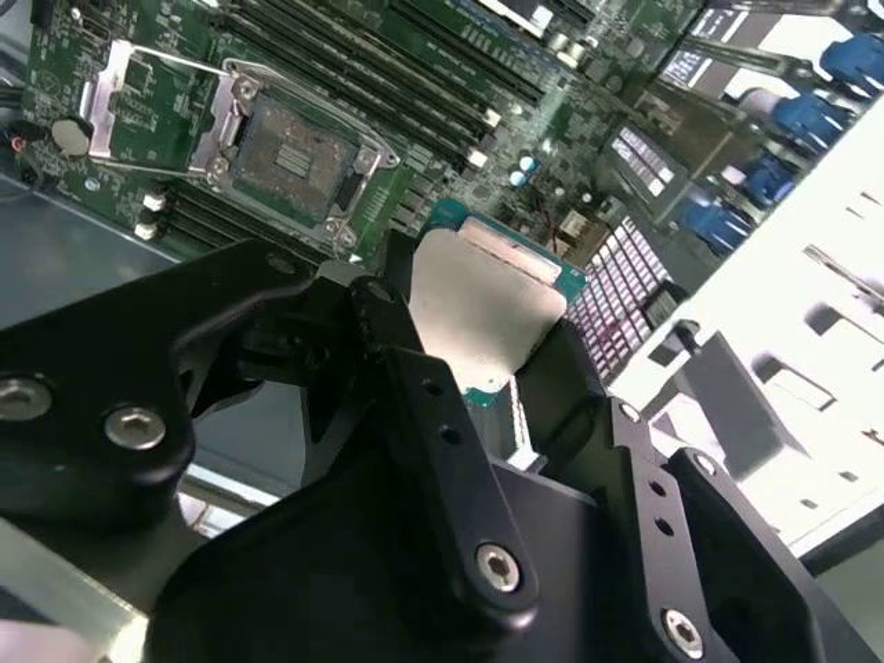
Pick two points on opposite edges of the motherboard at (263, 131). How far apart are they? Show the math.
Actual size ≈ 31.6 cm
Endpoints: (44, 131), (611, 131)
Size in pixels = 611 - 44 = 567 px
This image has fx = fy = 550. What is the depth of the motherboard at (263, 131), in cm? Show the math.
Depth = focal length * actual size / size in pixels = 550 * 31.6 / 567 = 30.7 cm
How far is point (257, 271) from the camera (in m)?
0.102
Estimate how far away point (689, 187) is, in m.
0.198
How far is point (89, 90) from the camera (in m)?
0.238
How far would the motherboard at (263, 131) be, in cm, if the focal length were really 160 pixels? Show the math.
Depth = focal length * actual size / size in pixels = 160 * 31.6 / 567 = 8.9 cm
